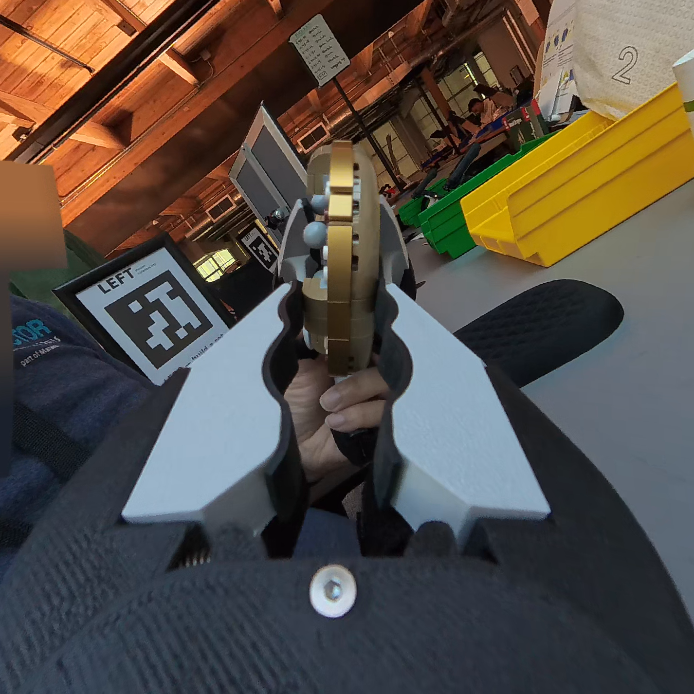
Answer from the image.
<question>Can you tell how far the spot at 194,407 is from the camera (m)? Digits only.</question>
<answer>0.083</answer>
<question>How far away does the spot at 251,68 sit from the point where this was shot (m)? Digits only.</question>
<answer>4.461</answer>
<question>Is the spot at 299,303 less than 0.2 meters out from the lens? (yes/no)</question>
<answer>yes</answer>
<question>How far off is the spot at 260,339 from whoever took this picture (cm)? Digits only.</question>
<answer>10.3</answer>
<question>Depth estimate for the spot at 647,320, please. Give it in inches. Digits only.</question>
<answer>11.3</answer>
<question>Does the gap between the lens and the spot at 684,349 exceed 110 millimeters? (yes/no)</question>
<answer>yes</answer>
